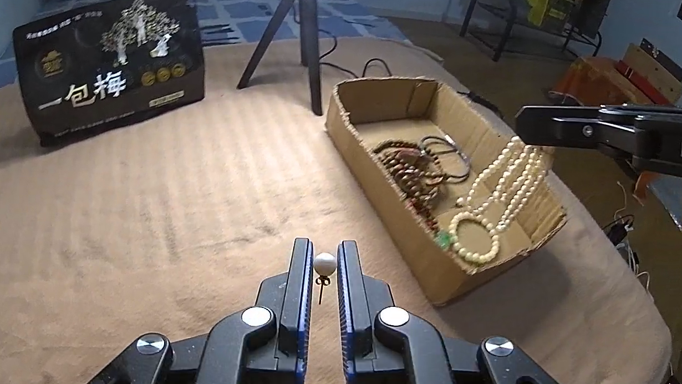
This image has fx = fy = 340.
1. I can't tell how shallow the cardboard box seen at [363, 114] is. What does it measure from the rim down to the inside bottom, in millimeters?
57
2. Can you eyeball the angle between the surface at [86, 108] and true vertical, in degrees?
2
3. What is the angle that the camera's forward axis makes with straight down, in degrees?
45
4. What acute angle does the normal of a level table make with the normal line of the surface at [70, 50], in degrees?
66
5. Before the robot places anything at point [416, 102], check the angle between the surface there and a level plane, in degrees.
85
